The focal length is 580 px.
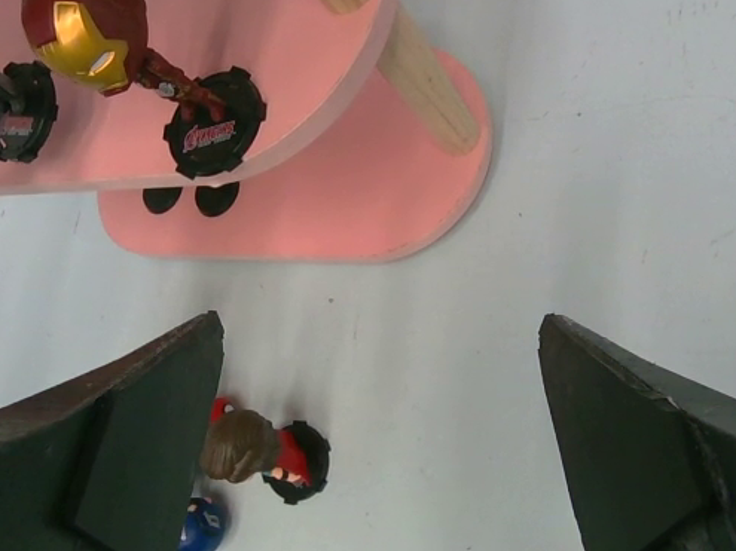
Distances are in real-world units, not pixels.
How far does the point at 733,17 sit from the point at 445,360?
301 millimetres

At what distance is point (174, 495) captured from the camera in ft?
0.385

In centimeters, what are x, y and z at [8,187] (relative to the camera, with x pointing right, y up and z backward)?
(-22.3, 5.4, -36.1)

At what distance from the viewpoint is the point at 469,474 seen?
0.380 m

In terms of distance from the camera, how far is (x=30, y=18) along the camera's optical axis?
20.9 cm

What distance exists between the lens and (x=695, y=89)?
1.221 ft

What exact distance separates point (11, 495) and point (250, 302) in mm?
431

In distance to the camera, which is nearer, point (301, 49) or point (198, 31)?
point (301, 49)

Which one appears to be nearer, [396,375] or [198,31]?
[198,31]

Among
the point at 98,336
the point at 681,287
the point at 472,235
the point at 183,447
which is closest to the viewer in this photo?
the point at 183,447

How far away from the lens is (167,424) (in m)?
0.113

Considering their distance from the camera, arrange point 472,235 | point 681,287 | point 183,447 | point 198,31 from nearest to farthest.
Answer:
point 183,447, point 198,31, point 681,287, point 472,235

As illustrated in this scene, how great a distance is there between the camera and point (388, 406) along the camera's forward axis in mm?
416

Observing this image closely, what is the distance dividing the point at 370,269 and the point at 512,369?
13.2 centimetres

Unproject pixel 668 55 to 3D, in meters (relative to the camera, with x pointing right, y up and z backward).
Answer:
(0.206, 0.151, -0.385)

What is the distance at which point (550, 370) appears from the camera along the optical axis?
0.137 meters

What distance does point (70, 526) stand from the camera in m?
0.080

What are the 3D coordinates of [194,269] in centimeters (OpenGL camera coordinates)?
(-15.8, 0.6, -53.3)

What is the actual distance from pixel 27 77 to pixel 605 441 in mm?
334

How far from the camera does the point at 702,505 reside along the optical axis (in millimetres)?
72

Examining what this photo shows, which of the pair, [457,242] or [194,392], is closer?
[194,392]

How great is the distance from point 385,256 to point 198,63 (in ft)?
0.600

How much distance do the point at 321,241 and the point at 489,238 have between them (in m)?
0.125
